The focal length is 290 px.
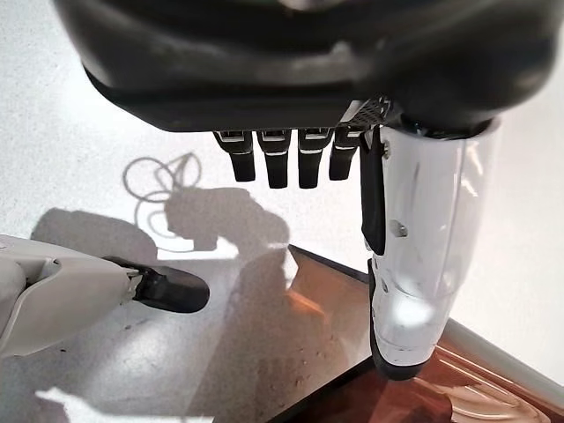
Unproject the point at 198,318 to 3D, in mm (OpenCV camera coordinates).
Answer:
(-147, 179, 461)

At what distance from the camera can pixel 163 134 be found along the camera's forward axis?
497 millimetres

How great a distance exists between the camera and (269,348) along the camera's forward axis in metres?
0.489

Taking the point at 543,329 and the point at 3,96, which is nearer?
the point at 3,96

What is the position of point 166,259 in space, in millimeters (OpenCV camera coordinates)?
(-198, 84, 462)

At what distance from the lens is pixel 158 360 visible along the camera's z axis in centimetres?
43.2

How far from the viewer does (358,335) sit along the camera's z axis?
549 millimetres

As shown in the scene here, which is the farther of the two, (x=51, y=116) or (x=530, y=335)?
(x=530, y=335)

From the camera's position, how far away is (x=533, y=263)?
28.87 inches

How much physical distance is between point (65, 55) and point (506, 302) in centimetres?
104.1

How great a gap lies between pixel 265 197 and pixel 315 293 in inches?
8.03

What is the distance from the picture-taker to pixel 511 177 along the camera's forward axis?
0.754 metres

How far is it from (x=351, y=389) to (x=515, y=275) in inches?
27.53

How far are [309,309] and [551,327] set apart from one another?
26.27 inches

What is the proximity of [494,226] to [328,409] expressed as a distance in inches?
26.72

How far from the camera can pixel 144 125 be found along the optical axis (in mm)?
491

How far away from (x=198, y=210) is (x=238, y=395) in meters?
0.309

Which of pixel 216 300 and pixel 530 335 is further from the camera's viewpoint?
pixel 530 335

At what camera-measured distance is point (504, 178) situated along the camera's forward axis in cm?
74.6

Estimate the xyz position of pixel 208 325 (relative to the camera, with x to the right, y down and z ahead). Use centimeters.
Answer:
(-13.2, 19.2, 46.4)

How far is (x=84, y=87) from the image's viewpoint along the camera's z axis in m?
0.473
